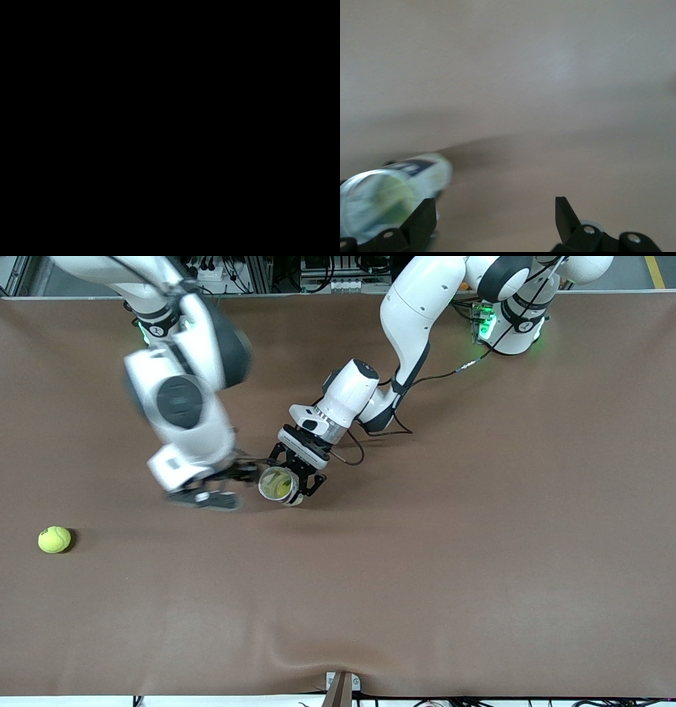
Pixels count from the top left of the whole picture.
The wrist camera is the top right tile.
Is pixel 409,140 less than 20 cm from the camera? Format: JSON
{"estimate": false}
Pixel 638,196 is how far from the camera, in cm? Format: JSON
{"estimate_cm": 47.0}
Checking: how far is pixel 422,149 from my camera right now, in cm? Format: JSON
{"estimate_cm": 39.0}
